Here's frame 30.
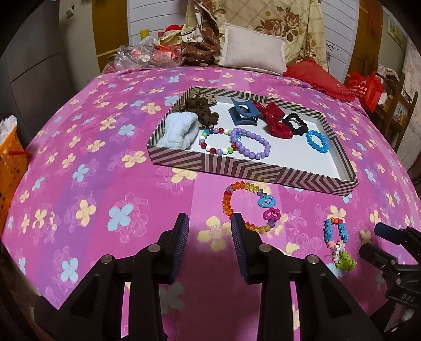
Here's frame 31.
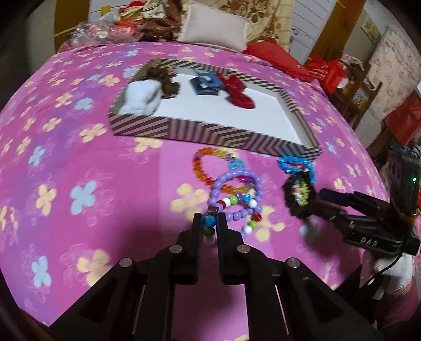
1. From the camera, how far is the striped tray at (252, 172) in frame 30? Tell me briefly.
20.3cm or so.
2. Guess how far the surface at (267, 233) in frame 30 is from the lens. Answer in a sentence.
That's 17.1cm.
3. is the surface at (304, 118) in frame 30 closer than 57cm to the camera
Yes.
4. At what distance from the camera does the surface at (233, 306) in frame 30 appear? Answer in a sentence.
It's 12.1cm away.
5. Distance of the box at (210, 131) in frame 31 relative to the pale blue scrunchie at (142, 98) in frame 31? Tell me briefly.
~10.1cm
